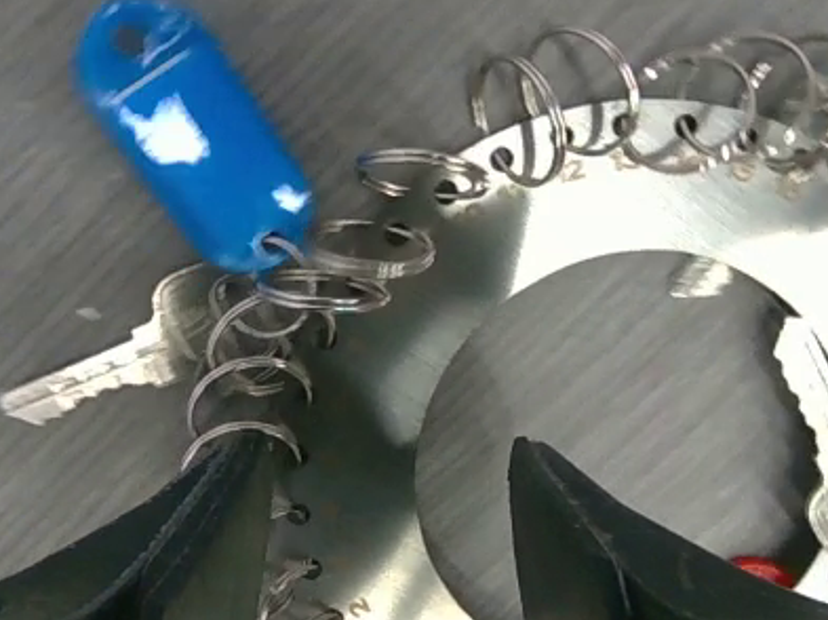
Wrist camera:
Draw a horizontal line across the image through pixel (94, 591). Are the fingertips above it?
Yes.
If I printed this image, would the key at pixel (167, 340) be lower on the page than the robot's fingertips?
No.
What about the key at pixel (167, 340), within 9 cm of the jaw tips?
Yes.
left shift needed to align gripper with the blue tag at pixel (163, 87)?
Yes.
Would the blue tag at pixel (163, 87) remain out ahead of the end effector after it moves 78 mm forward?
No.
